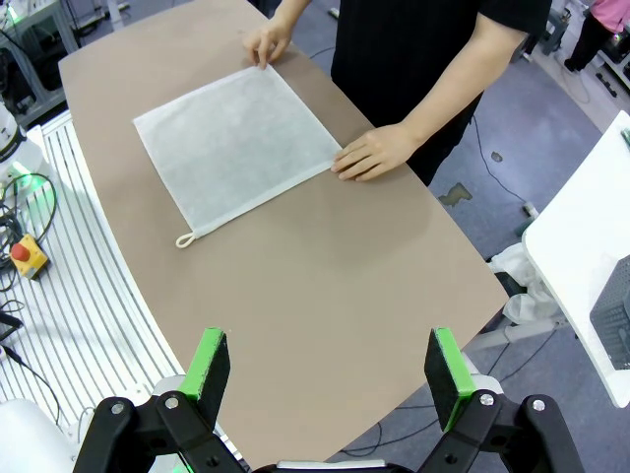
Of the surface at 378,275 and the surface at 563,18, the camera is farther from the surface at 563,18.
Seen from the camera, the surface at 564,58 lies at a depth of 2.81 m.
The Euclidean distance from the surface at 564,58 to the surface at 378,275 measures 3.96 m.
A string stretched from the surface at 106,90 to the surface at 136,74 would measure 0.09 m.
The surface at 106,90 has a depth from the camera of 0.72 m.
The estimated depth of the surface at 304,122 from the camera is 0.75 m.
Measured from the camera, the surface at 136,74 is 0.75 m away.
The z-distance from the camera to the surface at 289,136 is 0.73 m.
